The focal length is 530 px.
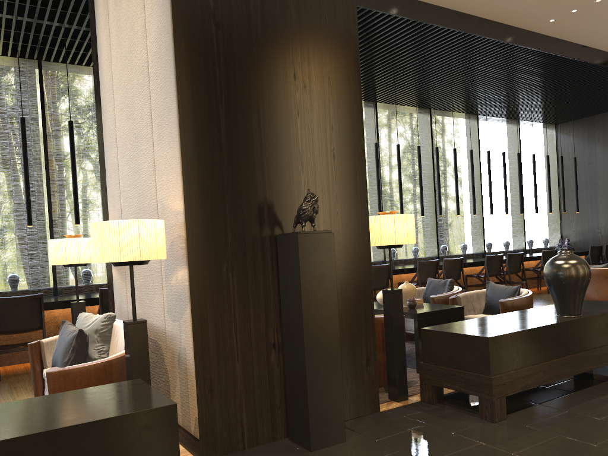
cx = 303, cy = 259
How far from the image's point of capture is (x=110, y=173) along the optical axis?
438 centimetres

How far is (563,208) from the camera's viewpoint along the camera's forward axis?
38.5 ft

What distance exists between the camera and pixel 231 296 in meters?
2.96

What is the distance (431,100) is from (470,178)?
2.51 m

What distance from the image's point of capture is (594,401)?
11.3 ft

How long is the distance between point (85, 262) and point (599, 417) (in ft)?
12.5

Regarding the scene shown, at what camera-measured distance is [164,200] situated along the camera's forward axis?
10.4 feet

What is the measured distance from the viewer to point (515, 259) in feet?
31.3

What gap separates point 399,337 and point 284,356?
3.35 ft

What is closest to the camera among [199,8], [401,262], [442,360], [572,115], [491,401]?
[199,8]

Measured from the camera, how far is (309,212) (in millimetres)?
2929

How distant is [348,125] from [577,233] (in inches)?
468

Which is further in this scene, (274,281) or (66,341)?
(66,341)

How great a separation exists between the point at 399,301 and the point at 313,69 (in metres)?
1.67

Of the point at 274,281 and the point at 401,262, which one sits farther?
the point at 401,262

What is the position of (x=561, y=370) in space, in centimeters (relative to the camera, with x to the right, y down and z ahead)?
(172, 75, 352)

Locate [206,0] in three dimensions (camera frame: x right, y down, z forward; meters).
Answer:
(-0.54, -1.43, 2.91)

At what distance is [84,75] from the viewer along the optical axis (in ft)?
25.0

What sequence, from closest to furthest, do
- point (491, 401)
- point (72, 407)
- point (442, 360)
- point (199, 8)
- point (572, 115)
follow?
1. point (72, 407)
2. point (199, 8)
3. point (491, 401)
4. point (442, 360)
5. point (572, 115)

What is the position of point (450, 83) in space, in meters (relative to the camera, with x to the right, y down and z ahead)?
(2.64, -3.16, 9.46)

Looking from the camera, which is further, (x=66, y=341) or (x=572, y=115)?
(x=572, y=115)

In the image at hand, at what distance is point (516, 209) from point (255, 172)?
36.7 ft

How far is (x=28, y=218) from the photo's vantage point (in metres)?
6.10
